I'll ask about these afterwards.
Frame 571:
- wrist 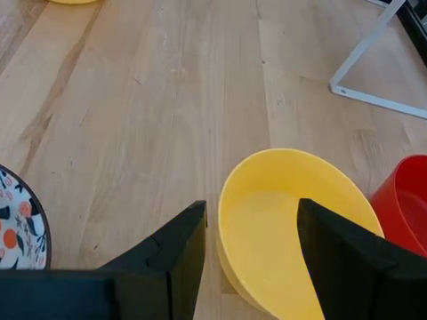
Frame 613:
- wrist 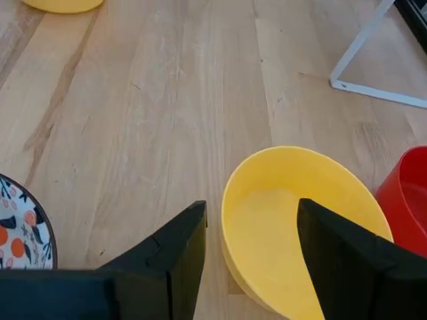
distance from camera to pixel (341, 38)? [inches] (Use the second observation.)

16.5 inches

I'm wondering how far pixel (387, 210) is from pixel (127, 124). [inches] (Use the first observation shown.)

8.7 inches

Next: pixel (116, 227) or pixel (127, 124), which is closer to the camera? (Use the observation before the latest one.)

pixel (116, 227)

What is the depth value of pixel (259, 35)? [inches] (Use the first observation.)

14.7 inches

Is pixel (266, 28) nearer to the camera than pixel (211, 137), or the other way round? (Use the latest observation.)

pixel (211, 137)

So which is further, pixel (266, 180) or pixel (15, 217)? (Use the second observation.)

pixel (266, 180)

